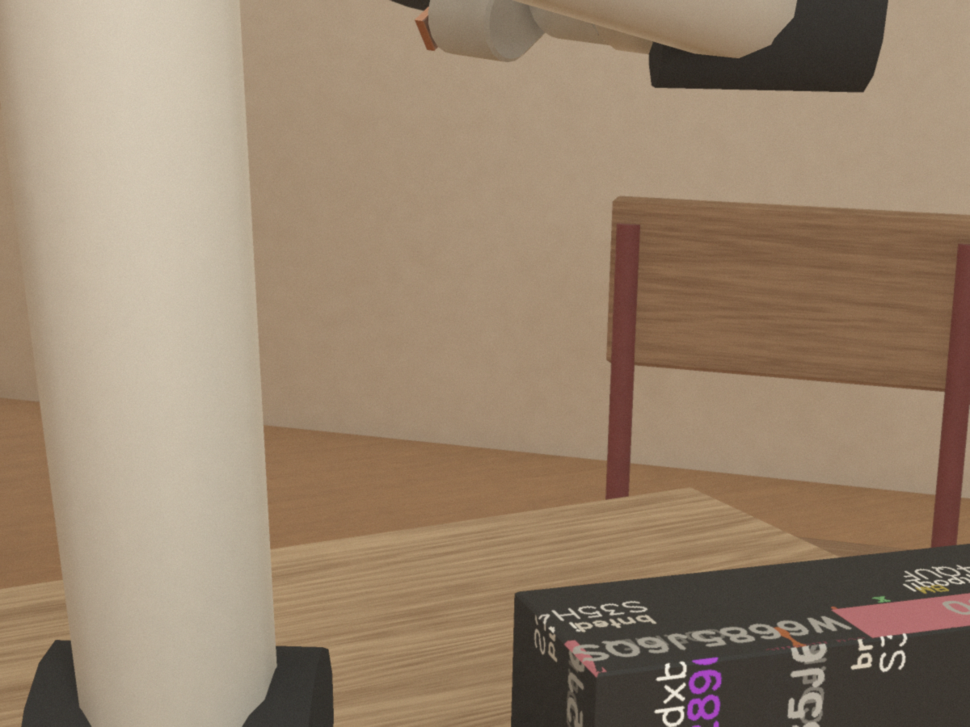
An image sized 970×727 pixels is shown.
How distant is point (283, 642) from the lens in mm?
855

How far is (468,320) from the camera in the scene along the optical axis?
3787 millimetres

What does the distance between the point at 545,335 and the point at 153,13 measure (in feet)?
11.08

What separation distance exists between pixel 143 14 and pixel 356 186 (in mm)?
3460

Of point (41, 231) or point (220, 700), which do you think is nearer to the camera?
point (41, 231)

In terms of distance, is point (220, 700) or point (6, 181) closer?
point (220, 700)

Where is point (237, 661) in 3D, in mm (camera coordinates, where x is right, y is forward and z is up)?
(-75, 464, -90)

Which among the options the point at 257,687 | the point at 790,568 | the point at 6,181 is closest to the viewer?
the point at 790,568

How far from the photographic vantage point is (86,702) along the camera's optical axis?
473 mm

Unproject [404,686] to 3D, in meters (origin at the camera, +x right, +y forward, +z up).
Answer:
(-0.042, 0.803, -0.169)

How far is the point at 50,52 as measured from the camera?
0.37 meters

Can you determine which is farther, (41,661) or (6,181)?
(6,181)

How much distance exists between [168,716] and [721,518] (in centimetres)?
67.8

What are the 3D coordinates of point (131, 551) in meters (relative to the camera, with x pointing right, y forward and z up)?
(-0.100, 0.433, -0.053)

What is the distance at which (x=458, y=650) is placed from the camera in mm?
850

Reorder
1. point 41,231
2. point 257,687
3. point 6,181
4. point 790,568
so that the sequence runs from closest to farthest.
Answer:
point 41,231 → point 790,568 → point 257,687 → point 6,181

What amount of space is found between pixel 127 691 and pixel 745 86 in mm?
364

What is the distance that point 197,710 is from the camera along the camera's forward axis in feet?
1.52

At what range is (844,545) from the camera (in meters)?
1.78

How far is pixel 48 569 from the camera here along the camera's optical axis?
2.94 metres

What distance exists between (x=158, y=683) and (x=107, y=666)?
16mm

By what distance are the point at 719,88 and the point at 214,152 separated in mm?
318

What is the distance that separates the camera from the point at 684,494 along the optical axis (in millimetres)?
1140
